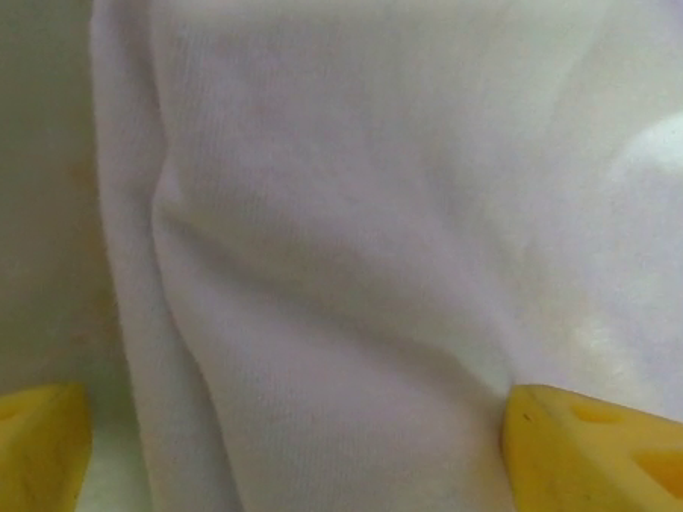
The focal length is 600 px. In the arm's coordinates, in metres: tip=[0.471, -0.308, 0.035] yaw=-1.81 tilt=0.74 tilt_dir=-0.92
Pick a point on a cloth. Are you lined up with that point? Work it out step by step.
Cloth: pixel (409, 161)
Spot straight below the gripper: (294, 376)
Error right in the picture ≈ 0.013 m
Error up in the picture ≈ 0.034 m
Picture right, in the arm's axes = (cos(yaw), sin(yaw)) = (cos(-1.81), sin(-1.81)) = (-0.237, -0.972)
Picture up, in the arm's axes = (-sin(yaw), cos(yaw)) = (0.972, -0.237)
Move = error right × picture right + error up × picture up = 0.013 × (-0.237, -0.972) + 0.034 × (0.972, -0.237) = (0.030, -0.021) m
Goal = tip + move = (0.471, -0.308) + (0.030, -0.021) = (0.501, -0.329) m
Distance to move = √(0.030² + (-0.021)²) = 0.037 m
Lined up (within 0.02 m)? 0.037 ≥ 0.02, so no
